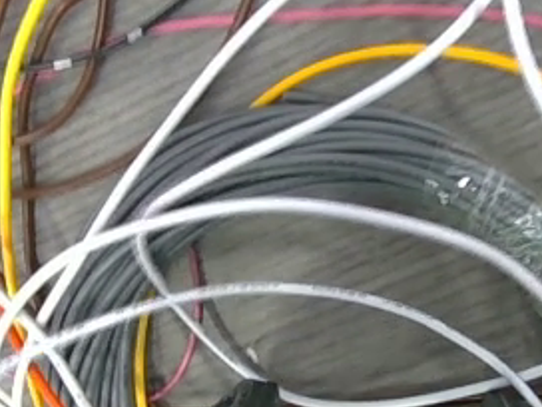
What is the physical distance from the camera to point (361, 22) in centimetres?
13.6

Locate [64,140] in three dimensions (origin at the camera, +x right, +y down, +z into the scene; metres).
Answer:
(-0.037, -0.011, 0.155)

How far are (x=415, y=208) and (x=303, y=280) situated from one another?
0.026m

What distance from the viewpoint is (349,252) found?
14.5 centimetres

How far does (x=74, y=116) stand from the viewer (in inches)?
6.04

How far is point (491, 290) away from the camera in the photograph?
0.139 metres

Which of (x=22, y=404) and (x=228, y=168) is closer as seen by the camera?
(x=228, y=168)

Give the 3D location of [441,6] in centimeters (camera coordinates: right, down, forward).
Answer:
(2.8, -3.2, 13.2)

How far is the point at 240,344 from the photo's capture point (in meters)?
0.154

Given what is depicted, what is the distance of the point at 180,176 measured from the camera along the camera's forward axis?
0.148 m

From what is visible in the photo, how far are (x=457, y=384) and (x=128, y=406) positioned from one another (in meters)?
0.065

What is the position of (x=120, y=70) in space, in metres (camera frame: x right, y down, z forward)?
(-0.026, -0.023, 0.149)

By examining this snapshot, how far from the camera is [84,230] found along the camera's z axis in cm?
15.5

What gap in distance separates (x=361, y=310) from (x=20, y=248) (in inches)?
2.68

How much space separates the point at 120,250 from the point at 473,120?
6.9cm

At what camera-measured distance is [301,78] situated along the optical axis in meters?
0.141

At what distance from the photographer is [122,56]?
149mm

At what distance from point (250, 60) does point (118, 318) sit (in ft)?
0.176

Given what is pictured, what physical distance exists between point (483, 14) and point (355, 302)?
0.056 metres

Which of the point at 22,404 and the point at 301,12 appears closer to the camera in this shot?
the point at 301,12
